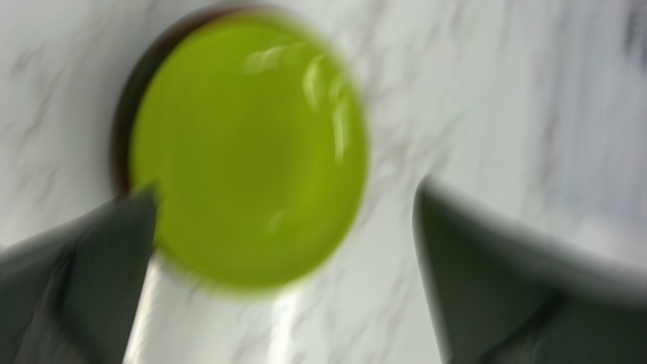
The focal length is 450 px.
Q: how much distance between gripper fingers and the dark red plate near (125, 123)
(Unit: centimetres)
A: 11.3 cm
